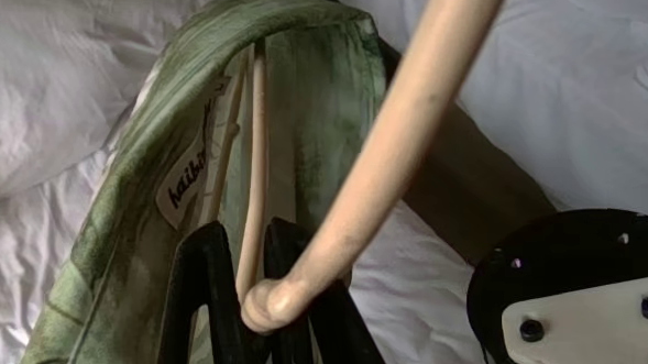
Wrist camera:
Input: hey which is further back, pixel (x=624, y=69) or pixel (x=141, y=46)
Output: pixel (x=624, y=69)
Input: how far between pixel (x=141, y=46) and pixel (x=495, y=218)
Output: 44.4 inches
Input: Which is closest to the camera between pixel (x=495, y=218) and pixel (x=128, y=81)?
Output: pixel (x=128, y=81)
Input: At what distance from the camera does pixel (x=6, y=192) appear?
Output: 41.4 inches
